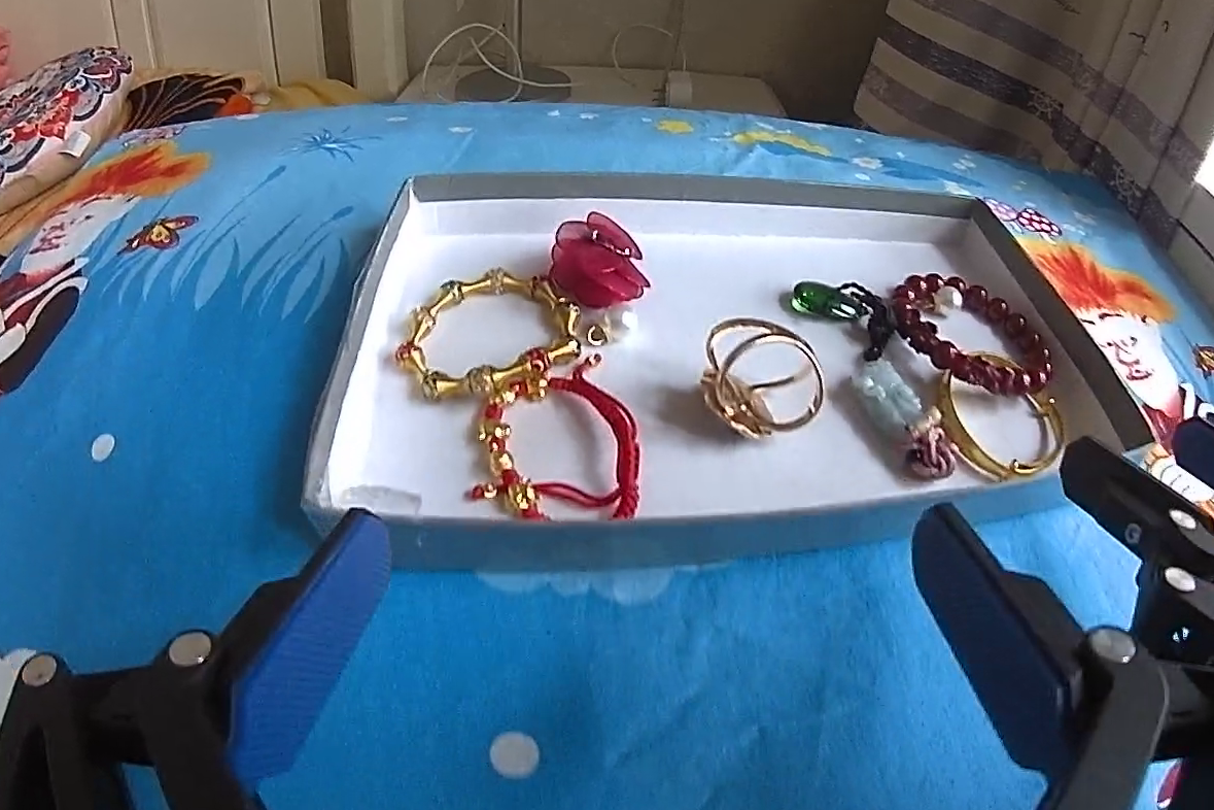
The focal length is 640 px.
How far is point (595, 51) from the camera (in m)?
0.835
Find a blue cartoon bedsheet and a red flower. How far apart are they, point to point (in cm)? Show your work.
Blue cartoon bedsheet: pixel (748, 772), depth: about 13.5 cm
Red flower: pixel (593, 256), depth: about 23.9 cm
Offset across the image: about 15.0 cm
Depth offset = 23.9 - 13.5 = 10.4 cm
Total distance = sqrt(offset across the image^2 + depth offset^2) = sqrt(15.0^2 + 10.4^2) = 18.3 cm
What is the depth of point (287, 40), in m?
0.732
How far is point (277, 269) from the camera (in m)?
0.254
